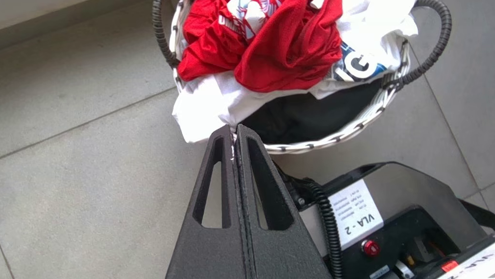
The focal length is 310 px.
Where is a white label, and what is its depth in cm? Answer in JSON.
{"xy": [355, 210], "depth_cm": 56.5}
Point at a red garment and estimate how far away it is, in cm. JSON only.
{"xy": [280, 59], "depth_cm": 41.4}
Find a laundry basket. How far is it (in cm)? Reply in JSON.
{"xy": [398, 79], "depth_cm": 48.5}
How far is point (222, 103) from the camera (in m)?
0.456
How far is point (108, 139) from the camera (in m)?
0.767
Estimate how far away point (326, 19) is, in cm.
43.2
